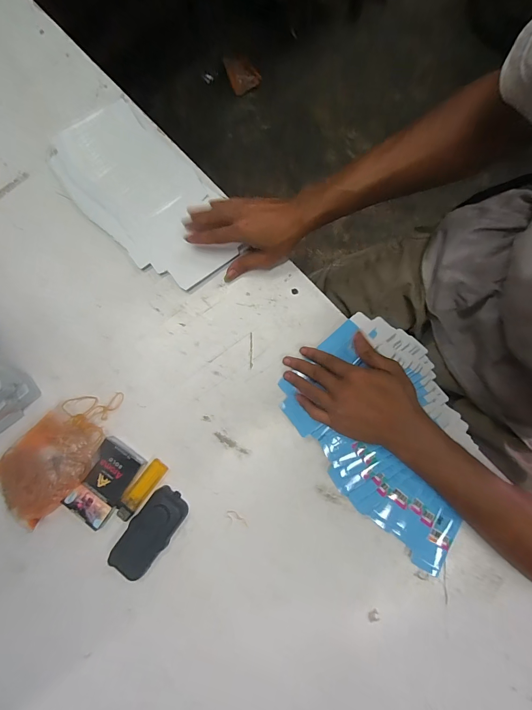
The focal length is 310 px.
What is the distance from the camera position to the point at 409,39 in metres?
1.367

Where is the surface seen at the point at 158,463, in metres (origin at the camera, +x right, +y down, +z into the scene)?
(-0.142, 0.143, 0.414)

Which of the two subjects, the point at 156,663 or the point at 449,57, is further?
the point at 449,57

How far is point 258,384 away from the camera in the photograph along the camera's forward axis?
1.400ft

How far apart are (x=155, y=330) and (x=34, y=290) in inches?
7.66

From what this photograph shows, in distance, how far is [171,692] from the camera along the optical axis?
364 millimetres

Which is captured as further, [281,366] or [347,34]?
[347,34]

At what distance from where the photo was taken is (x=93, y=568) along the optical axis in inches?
15.47

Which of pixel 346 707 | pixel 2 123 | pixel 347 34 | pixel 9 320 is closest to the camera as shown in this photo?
pixel 346 707

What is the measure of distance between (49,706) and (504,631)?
0.532 m

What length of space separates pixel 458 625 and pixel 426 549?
0.088 m

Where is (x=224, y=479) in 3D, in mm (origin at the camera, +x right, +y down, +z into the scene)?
(-54, 161, 407)

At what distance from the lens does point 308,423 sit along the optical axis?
0.397m

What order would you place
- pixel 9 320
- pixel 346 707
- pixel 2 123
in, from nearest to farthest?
pixel 346 707 < pixel 9 320 < pixel 2 123

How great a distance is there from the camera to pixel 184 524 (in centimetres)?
40.0

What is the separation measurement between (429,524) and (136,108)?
2.381 ft

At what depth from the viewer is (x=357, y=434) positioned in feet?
1.205

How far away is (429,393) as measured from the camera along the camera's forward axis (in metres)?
0.393

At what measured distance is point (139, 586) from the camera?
0.387 metres

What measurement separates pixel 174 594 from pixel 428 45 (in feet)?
6.890

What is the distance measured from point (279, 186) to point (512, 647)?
1411mm

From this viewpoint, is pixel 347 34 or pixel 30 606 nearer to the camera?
pixel 30 606

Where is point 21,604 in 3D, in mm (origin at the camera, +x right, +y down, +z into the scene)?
(-298, 304, 383)
